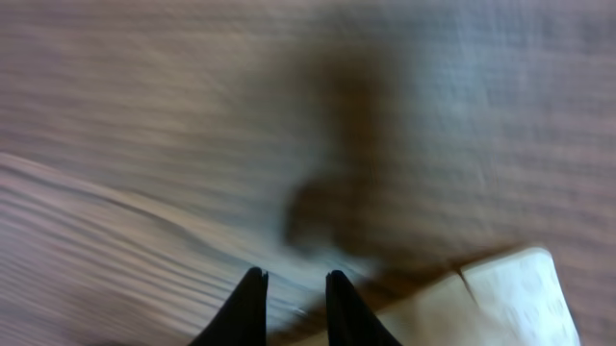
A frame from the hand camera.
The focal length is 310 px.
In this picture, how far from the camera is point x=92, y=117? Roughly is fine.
119 mm.
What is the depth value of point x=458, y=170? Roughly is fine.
96 mm, roughly.
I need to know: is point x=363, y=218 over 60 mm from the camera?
Yes
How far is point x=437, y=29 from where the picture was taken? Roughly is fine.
It's about 90 mm away.
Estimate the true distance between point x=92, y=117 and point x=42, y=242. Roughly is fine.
65 mm or so.
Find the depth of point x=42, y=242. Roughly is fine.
137 mm from the camera.
